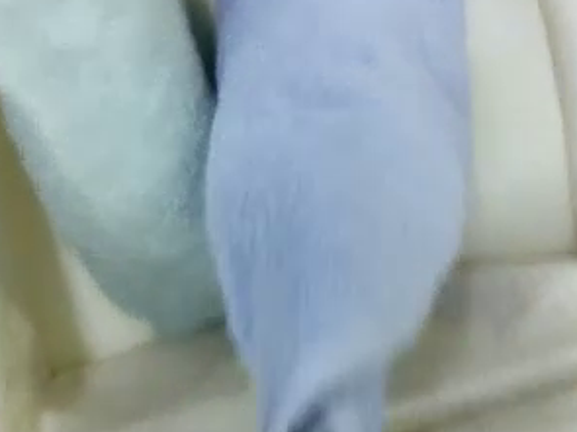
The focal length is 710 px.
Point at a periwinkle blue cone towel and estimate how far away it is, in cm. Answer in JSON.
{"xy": [341, 126], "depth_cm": 16.8}
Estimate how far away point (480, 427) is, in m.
0.201
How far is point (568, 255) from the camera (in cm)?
30.8
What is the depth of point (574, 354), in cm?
20.4
